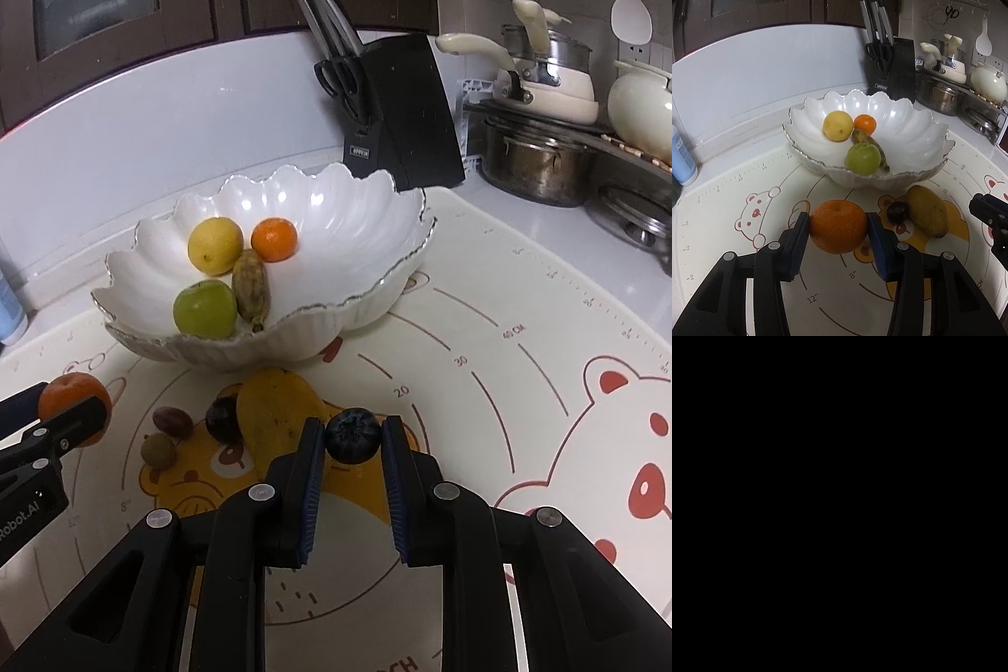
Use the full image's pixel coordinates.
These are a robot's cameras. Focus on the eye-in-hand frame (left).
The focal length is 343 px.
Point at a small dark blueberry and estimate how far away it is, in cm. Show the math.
Pixel: (353, 435)
Opposite edges: (353, 407), (353, 465)
Size in pixels = 465 - 407 = 58 px
Actual size: about 2.1 cm
Distance from the camera = focal length * actual size / size in pixels = 343 * 2.1 / 58 = 12.4 cm
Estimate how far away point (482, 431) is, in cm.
18.9
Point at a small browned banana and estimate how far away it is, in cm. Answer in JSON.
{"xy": [251, 288], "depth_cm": 25.3}
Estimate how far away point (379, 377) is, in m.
0.225
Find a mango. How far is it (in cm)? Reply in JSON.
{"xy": [275, 410], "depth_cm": 16.9}
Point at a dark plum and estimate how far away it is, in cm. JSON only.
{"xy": [224, 421], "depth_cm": 18.3}
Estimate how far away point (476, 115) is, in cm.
44.6
